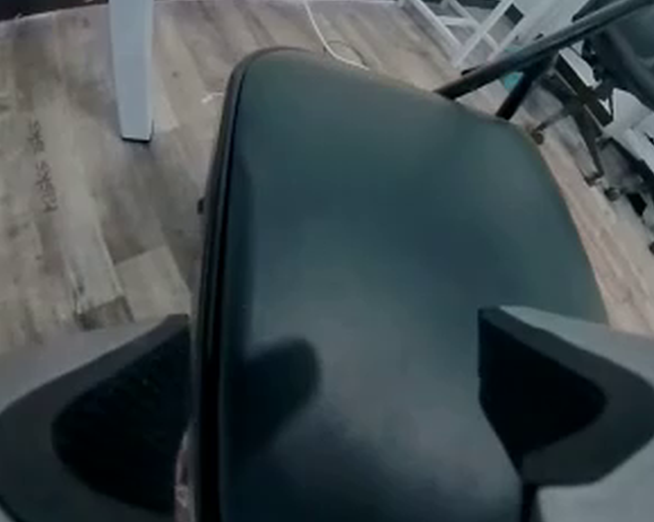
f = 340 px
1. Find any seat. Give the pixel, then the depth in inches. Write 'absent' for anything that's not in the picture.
(365, 303), 7.7 in
